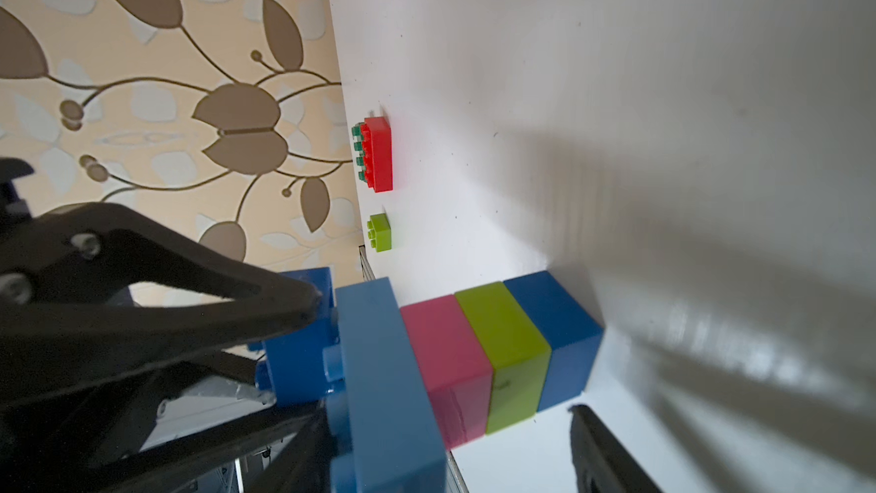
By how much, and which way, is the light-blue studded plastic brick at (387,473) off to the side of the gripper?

Left: 0.012m.

